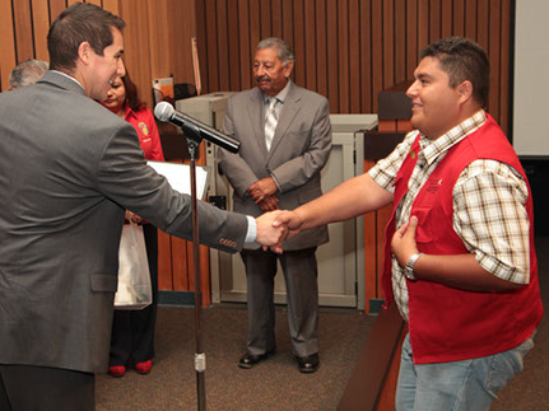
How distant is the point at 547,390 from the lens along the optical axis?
392cm

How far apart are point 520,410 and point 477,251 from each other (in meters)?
2.02

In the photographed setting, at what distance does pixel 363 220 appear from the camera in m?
4.88

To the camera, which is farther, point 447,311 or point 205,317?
point 205,317

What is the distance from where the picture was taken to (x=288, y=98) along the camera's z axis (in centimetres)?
411

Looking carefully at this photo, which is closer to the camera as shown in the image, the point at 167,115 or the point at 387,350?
the point at 167,115

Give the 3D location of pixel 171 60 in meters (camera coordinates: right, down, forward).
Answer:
(-0.71, -1.00, 5.49)

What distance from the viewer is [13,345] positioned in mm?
1971

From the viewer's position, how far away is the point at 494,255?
1.95 metres

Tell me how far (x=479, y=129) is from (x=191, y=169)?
0.76 meters

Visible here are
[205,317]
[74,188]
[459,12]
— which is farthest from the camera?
[459,12]

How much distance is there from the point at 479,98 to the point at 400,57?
198 inches

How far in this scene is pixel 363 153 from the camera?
4.75 metres

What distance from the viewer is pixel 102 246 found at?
2041mm

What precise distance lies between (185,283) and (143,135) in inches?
54.0

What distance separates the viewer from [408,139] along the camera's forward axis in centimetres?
255

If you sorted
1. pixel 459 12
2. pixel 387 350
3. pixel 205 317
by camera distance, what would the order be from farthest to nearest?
pixel 459 12, pixel 205 317, pixel 387 350

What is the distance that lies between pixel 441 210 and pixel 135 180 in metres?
0.78

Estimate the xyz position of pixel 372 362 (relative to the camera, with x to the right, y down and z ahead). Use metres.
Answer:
(0.42, 0.68, 3.49)

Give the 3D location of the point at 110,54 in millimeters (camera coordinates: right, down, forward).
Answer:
(-433, -399, 2104)

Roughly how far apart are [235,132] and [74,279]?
224 cm

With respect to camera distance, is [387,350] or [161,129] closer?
[387,350]

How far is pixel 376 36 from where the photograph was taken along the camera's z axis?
23.3ft
